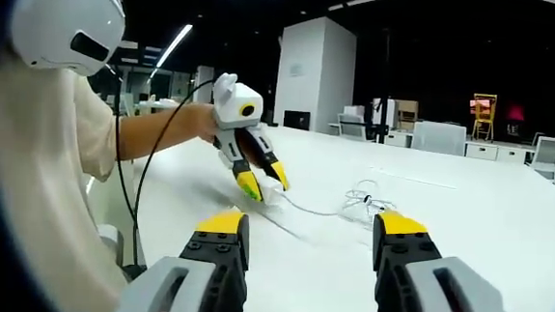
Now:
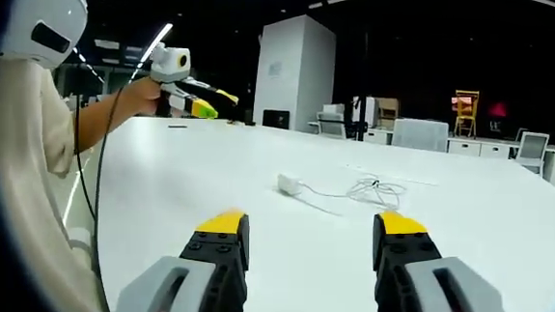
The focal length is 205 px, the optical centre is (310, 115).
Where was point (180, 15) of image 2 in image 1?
[201, 17]
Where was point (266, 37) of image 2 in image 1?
[287, 38]
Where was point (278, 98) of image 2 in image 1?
[299, 99]
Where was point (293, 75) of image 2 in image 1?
[314, 77]
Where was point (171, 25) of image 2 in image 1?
[191, 26]
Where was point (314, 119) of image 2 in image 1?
[334, 120]
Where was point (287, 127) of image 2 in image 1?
[307, 127]
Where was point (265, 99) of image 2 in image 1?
[286, 100]
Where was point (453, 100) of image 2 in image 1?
[471, 103]
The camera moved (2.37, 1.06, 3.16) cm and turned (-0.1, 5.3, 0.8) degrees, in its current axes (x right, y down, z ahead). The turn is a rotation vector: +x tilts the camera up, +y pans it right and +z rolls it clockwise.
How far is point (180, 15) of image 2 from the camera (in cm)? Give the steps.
Same point in image 1: (201, 17)
Lens distortion: too large to triangulate
Depth by eye ≈ 305.9 cm
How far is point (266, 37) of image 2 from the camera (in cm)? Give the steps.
Same point in image 1: (287, 38)
Lens distortion: too large to triangulate
Depth by eye ≈ 347.0 cm
